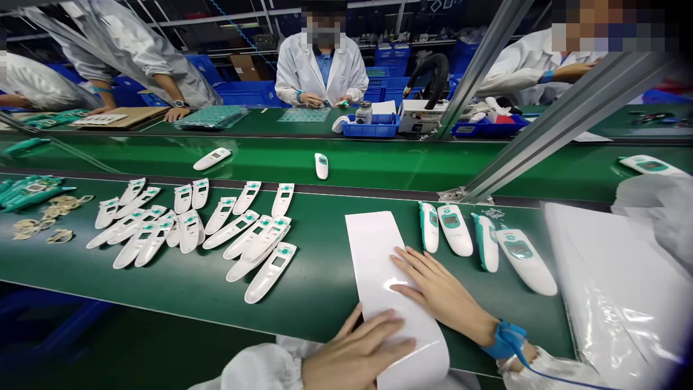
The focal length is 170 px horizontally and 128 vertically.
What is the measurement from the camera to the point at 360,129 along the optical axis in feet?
2.074

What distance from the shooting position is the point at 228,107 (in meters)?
0.848

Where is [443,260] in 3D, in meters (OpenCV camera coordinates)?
(0.188, 0.170, 0.349)

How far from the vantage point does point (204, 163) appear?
1.878ft

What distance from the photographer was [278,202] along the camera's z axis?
45.0 cm

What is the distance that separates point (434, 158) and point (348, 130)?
0.402 meters

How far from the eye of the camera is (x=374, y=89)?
1.458 meters

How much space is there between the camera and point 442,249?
36.3cm

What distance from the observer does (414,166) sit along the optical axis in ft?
2.697

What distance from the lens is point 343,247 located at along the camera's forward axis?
1.221 feet

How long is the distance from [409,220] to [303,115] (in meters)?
0.829

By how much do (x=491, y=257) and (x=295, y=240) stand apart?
38.4 cm

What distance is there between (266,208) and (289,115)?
70.8 centimetres

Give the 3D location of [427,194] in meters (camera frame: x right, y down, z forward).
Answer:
(0.206, -0.002, 0.458)

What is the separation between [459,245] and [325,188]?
13.39 inches

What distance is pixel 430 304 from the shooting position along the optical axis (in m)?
0.273

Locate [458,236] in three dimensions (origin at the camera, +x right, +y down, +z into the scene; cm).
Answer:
(22.5, 11.2, 36.3)

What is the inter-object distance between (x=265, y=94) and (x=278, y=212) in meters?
1.978
